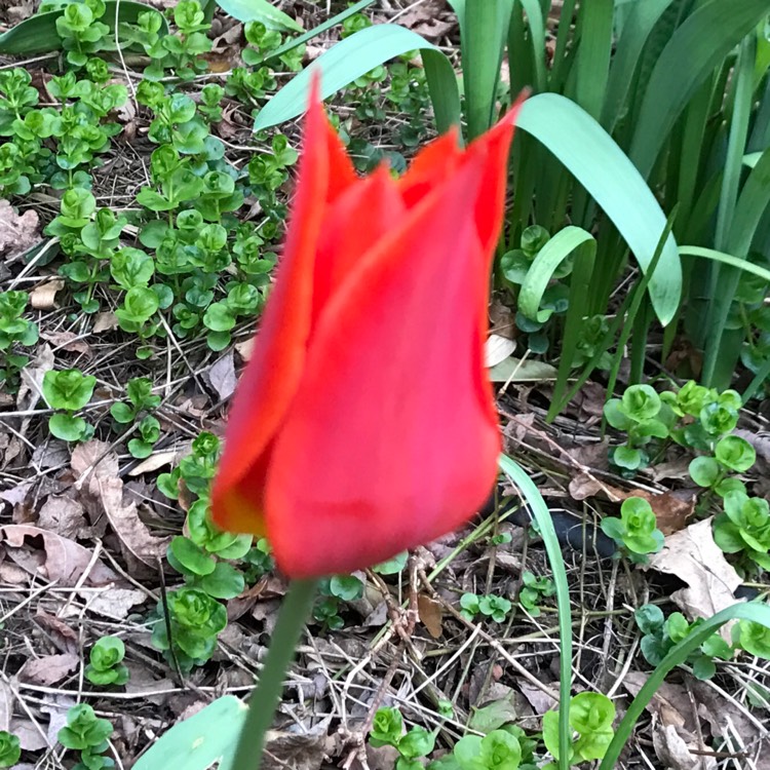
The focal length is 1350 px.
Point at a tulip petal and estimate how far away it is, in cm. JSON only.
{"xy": [279, 333], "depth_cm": 18.0}
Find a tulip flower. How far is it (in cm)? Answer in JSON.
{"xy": [372, 359], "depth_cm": 17.9}
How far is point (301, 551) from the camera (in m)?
0.183
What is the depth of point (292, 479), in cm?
18.2
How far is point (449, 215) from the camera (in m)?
0.174
